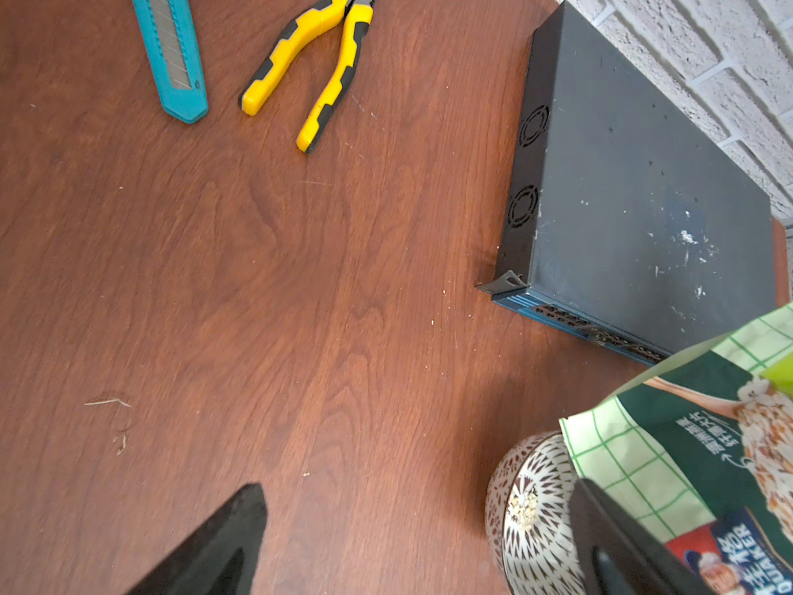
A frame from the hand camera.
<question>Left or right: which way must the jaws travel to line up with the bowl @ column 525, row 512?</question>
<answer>Right</answer>
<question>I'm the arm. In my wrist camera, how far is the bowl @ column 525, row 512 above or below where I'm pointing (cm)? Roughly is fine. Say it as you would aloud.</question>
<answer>Thirteen centimetres down</answer>
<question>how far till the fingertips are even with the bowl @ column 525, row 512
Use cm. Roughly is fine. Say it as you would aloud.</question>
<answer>Eight centimetres</answer>
